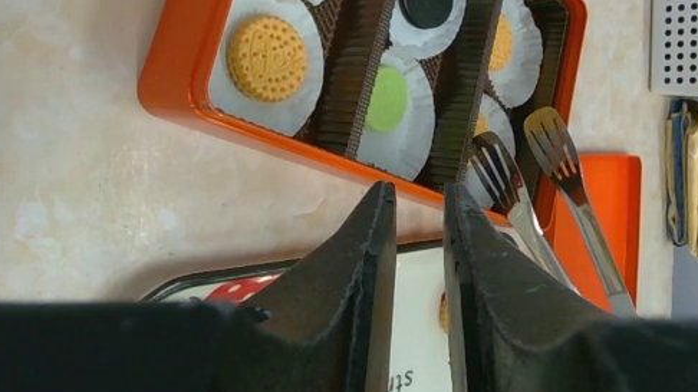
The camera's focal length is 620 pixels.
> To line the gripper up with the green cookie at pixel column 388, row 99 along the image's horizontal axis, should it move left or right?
Left
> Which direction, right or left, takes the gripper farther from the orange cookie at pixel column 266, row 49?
Right
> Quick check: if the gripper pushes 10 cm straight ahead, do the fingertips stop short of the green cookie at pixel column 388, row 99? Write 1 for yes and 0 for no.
1
